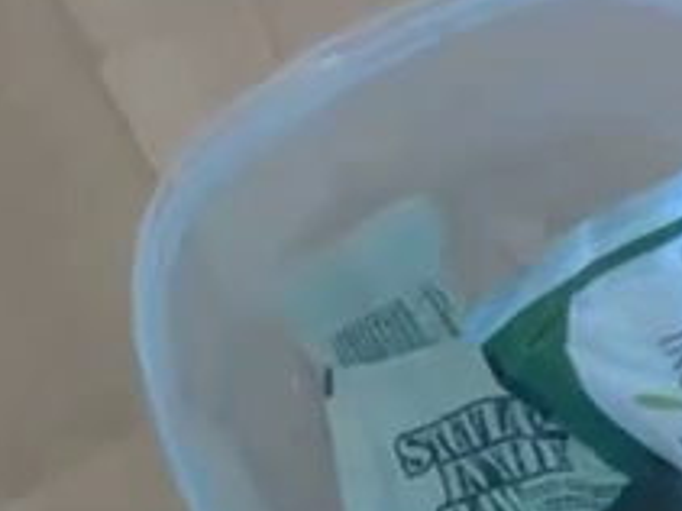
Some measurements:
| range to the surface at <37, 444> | 165 millimeters. |
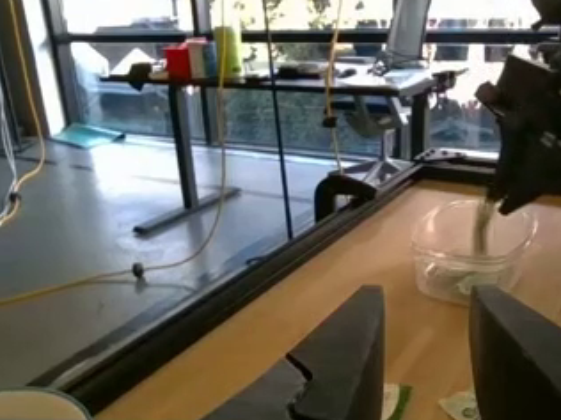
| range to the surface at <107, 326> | 1986 millimeters. |
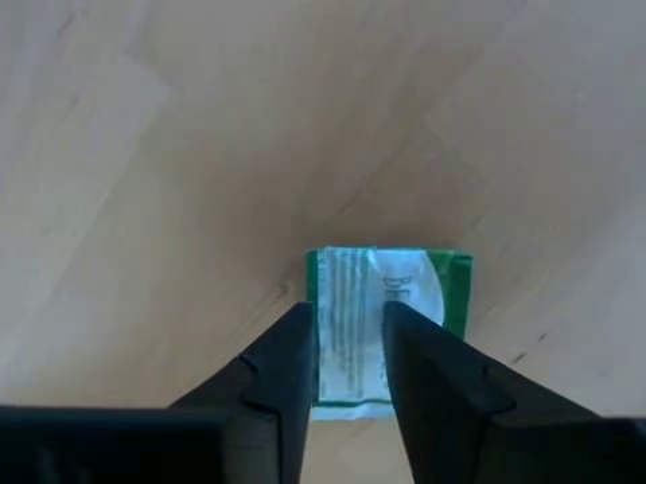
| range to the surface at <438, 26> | 91 millimeters. |
